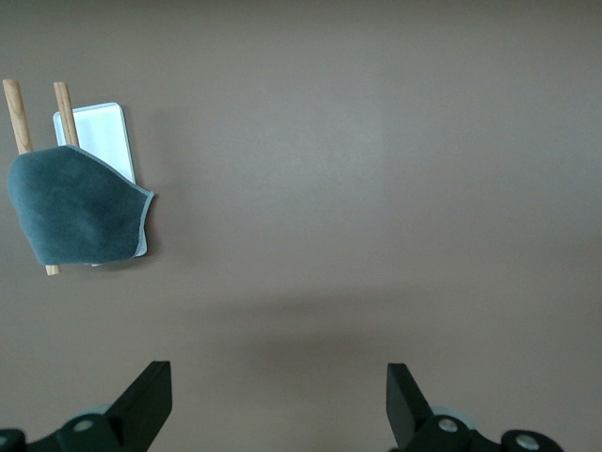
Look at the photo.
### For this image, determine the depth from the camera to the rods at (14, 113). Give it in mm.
That's 433 mm.

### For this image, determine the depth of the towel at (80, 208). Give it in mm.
That's 457 mm.

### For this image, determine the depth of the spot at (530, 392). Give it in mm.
That's 570 mm.

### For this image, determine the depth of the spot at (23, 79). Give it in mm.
That's 558 mm.

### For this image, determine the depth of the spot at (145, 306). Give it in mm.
That's 575 mm.

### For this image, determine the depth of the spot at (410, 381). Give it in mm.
That's 129 mm.

